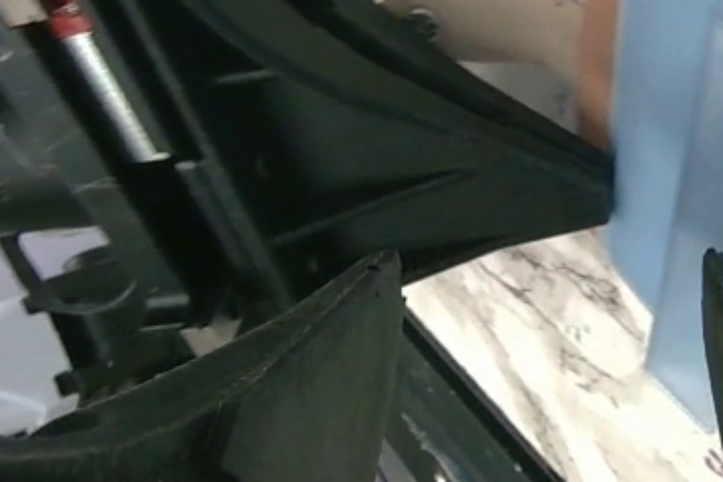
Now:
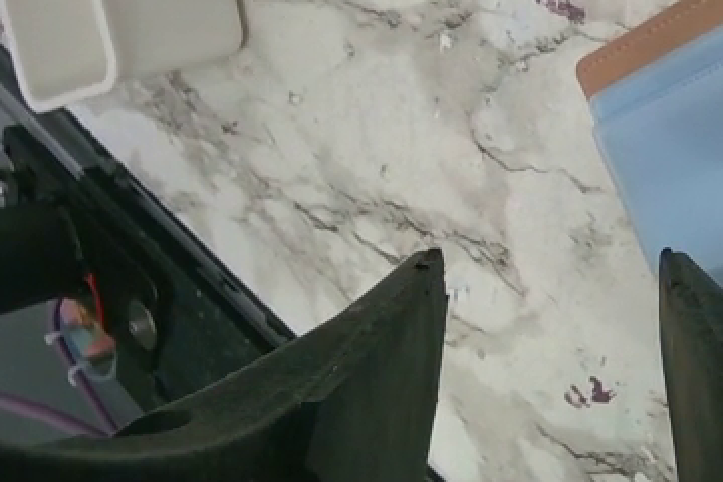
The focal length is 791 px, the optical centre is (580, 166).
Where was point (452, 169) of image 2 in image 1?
hidden
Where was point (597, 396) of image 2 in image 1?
out of view
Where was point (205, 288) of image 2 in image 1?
hidden
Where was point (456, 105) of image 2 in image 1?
hidden
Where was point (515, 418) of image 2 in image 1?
[660, 477]
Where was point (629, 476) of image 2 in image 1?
out of view
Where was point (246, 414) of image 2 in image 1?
on the gripper
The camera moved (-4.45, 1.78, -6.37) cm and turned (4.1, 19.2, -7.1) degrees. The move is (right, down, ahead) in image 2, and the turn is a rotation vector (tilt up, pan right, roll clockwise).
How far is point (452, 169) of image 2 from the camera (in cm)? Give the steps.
In image 1: hidden, so can't triangulate
Depth by eye ≈ 28.7 cm
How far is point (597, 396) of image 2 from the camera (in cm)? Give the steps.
In image 1: out of view, so can't triangulate
Depth by eye ≈ 26.8 cm
